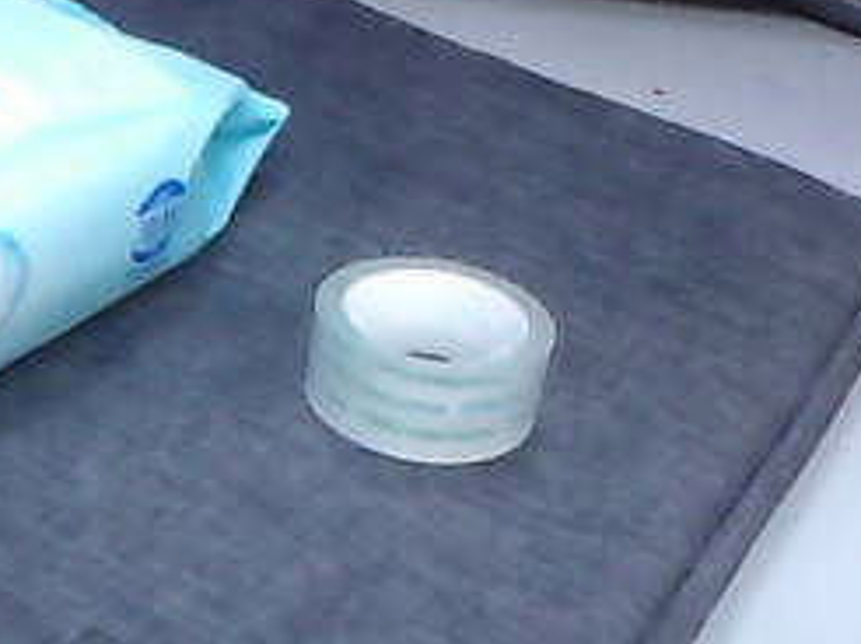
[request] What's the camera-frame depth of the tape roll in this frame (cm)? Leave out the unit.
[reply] 29.6
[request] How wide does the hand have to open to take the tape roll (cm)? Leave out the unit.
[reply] 4.4
